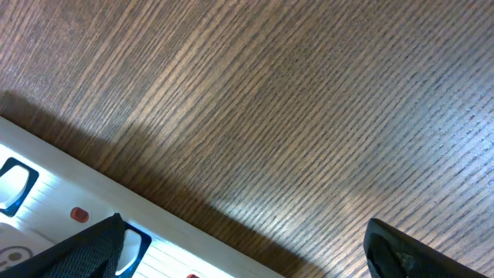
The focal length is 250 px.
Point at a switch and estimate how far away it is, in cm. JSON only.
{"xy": [14, 177], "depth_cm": 10.4}
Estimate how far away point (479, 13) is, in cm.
9.1
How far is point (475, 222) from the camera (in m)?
0.10
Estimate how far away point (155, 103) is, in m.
0.11
